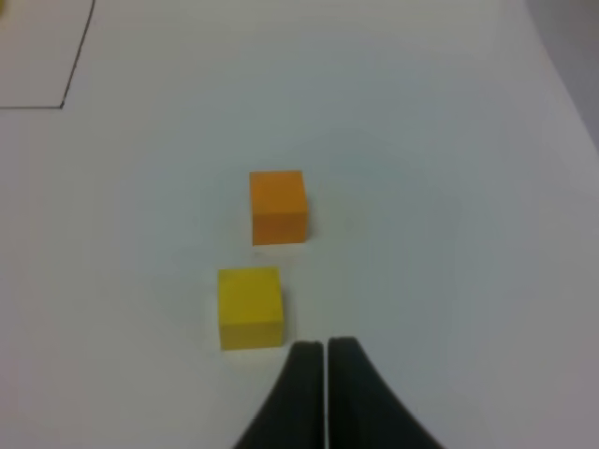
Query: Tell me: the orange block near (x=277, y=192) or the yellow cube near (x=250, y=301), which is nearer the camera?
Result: The yellow cube.
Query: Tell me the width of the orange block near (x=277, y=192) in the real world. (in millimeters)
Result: Roughly 40 mm.
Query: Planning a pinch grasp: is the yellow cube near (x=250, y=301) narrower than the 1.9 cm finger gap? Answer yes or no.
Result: No.
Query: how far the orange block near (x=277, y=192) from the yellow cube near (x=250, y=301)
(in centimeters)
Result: Roughly 9.4 cm.
